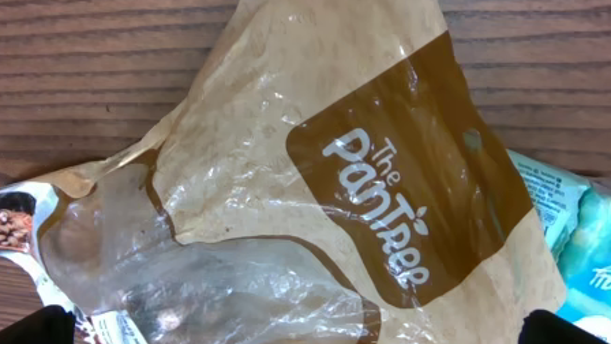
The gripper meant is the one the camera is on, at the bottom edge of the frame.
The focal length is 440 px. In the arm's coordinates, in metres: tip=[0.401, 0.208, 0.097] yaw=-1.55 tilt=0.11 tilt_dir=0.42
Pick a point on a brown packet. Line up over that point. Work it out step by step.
Brown packet: pixel (307, 231)
Spot straight below the gripper: (315, 232)
Error right in the picture: about -0.002 m
Error up in the picture: about -0.001 m
Picture right, in the arm's axes = (cos(yaw), sin(yaw)) = (cos(-1.55), sin(-1.55)) = (0.021, -1.000)
Picture up, in the arm's axes = (-sin(yaw), cos(yaw)) = (1.000, 0.021)
Move = error right * picture right + error up * picture up = -0.002 * (0.021, -1.000) + (-0.001) * (1.000, 0.021) = (-0.001, 0.002) m
Target = tip + move = (0.401, 0.208) + (-0.001, 0.002) = (0.400, 0.210) m
Length of the move = sqrt((-0.001)^2 + 0.002^2) = 0.002 m
Lined up already (within 0.02 m)? 0.002 < 0.02, so yes
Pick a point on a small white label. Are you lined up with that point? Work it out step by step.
Small white label: pixel (119, 336)
Spot straight below the gripper: (315, 232)
Error right in the picture: about -0.083 m
Error up in the picture: about -0.065 m
Picture right, in the arm's axes = (cos(yaw), sin(yaw)) = (cos(-1.55), sin(-1.55)) = (0.021, -1.000)
Picture up, in the arm's axes = (-sin(yaw), cos(yaw)) = (1.000, 0.021)
Move = error right * picture right + error up * picture up = -0.083 * (0.021, -1.000) + (-0.065) * (1.000, 0.021) = (-0.067, 0.082) m
Target = tip + move = (0.401, 0.208) + (-0.067, 0.082) = (0.334, 0.290) m
Length of the move = sqrt((-0.067)^2 + 0.082^2) = 0.106 m
Lined up (within 0.02 m)? 0.106 >= 0.02, so no
